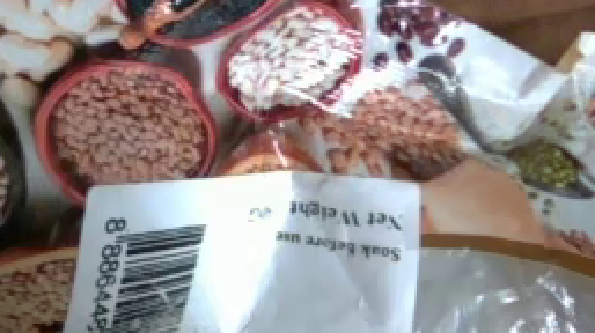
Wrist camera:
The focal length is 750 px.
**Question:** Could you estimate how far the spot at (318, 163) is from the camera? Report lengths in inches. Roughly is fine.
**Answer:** 4 inches

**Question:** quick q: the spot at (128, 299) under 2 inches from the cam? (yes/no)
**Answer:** no

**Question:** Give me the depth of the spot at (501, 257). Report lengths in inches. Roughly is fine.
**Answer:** 5 inches

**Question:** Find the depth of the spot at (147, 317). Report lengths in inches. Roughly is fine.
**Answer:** 4 inches

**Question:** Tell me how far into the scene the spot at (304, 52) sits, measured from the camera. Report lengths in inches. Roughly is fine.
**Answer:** 4 inches

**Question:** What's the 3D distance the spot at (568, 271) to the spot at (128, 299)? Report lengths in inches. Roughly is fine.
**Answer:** 3 inches

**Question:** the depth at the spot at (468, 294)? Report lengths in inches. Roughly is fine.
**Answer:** 5 inches

